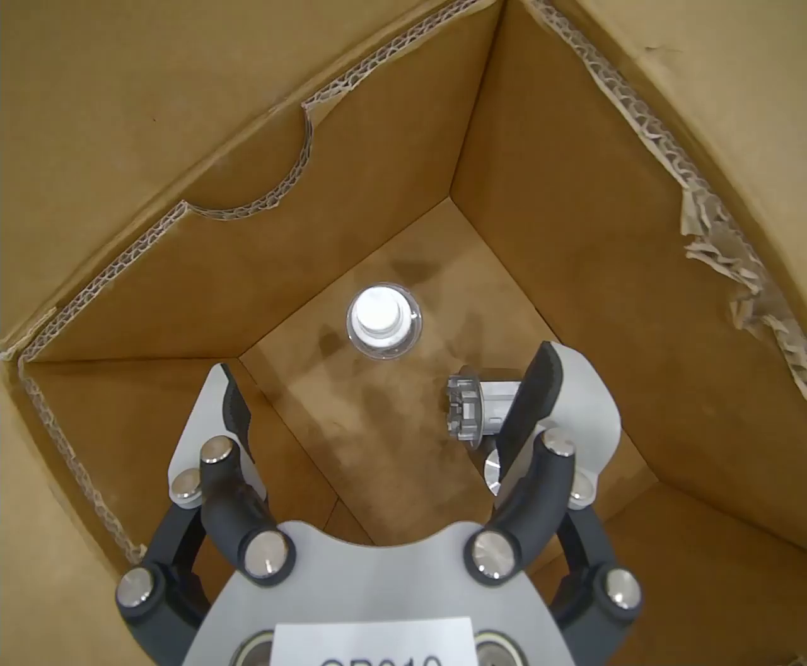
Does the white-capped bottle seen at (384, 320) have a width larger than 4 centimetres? yes
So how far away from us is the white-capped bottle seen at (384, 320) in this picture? 24.8 centimetres
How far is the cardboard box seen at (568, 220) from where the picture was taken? 15.1 centimetres
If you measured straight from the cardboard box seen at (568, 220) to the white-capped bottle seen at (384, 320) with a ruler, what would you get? 14.6 centimetres
